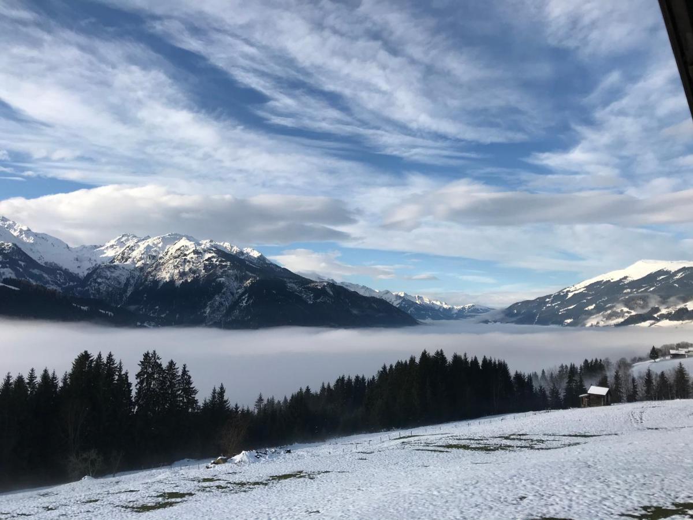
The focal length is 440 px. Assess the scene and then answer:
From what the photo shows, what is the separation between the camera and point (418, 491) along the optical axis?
2617 cm

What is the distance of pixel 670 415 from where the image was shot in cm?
6731

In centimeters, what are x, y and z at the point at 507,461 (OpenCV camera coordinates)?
(1363, 1710, 3719)

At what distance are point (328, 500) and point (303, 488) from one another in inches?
285

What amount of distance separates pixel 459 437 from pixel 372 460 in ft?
71.2

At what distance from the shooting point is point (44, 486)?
203 feet

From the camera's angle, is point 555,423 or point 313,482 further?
point 555,423

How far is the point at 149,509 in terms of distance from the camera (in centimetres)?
3175

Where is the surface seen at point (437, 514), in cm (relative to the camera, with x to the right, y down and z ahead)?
(428, 1198, 2067)

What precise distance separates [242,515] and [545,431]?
4963 centimetres

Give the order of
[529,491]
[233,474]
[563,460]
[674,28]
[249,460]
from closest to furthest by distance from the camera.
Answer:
[674,28]
[529,491]
[563,460]
[233,474]
[249,460]

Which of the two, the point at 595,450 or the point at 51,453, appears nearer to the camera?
the point at 595,450

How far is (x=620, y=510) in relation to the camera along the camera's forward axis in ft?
63.1

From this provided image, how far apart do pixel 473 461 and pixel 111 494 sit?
107 ft

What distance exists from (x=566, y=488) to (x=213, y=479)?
32.6 m

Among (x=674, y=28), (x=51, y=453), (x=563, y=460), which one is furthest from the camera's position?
(x=51, y=453)

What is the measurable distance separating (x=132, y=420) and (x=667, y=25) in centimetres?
9074

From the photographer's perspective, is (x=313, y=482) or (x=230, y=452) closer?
(x=313, y=482)

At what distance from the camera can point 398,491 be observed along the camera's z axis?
27.3 meters

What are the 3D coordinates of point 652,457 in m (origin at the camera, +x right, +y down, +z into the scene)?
(21.88, 14.15, 31.41)

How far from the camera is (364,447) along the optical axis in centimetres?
6431

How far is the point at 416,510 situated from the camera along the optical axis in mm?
21781

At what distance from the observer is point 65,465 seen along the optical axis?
66.6 m
